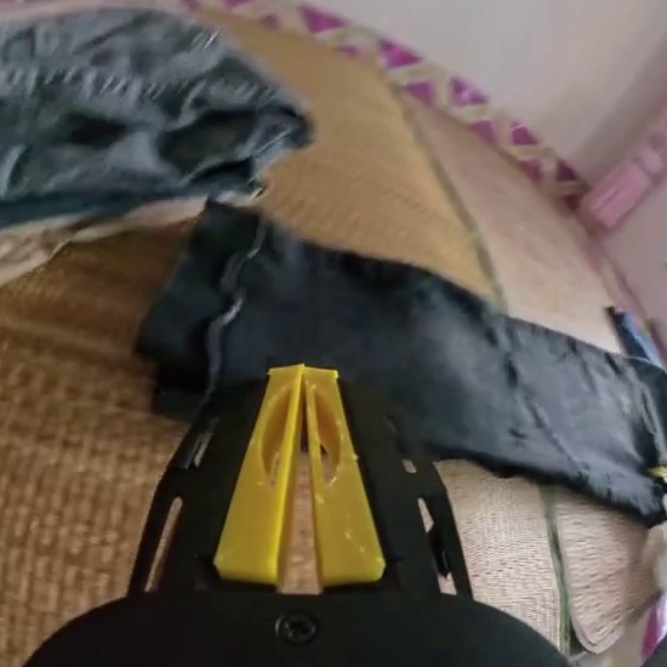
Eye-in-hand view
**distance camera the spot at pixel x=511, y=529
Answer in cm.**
Around 37.0 cm.

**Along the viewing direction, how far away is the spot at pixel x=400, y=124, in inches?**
Around 48.6 in.

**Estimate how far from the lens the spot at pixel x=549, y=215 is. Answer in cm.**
I'd estimate 183.0 cm.

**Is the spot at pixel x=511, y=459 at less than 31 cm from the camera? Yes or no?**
No.

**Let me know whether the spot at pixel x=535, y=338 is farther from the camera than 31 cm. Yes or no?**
Yes.

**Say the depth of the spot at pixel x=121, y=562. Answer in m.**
Close to 0.186 m.

